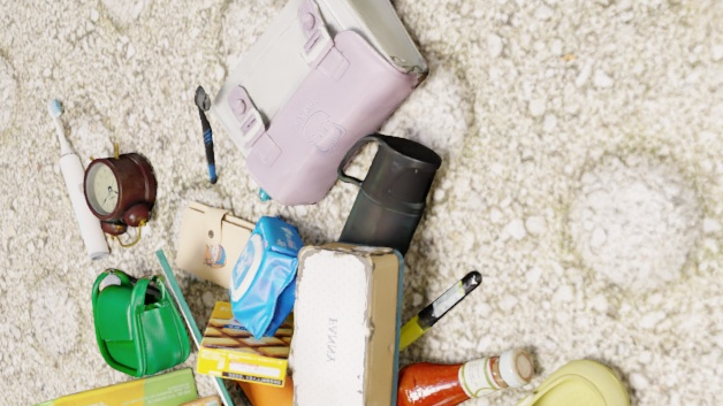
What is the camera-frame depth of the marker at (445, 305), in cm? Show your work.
Opposite edges: (399, 342), (479, 271)
True size across the view ≈ 10.1 cm
Apparent size = sqrt((479 - 399)^2 + (342 - 271)^2) = 107 px
Focal length ≈ 1060 px
Distance = focal length * true size / apparent size = 1060 * 10.1 / 107 = 100.1 cm
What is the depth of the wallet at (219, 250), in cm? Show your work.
Opposite edges: (223, 208), (195, 277)
True size across the view ≈ 8.4 cm
Apparent size = sqrt((223 - 195)^2 + (277 - 208)^2) = 74 px
Distance = focal length * true size / apparent size = 1060 * 8.4 / 74 = 120.3 cm
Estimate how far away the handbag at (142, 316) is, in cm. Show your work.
Opposite edges: (144, 277), (144, 377)
True size across the view ≈ 11.5 cm
Apparent size = 377 - 277 = 100 px
Distance = focal length * true size / apparent size = 1060 * 11.5 / 100 = 121.9 cm
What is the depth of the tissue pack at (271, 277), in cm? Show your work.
Opposite edges: (274, 216), (254, 337)
True size across the view ≈ 12.5 cm
Apparent size = sqrt((274 - 254)^2 + (337 - 216)^2) = 123 px
Distance = focal length * true size / apparent size = 1060 * 12.5 / 123 = 107.7 cm
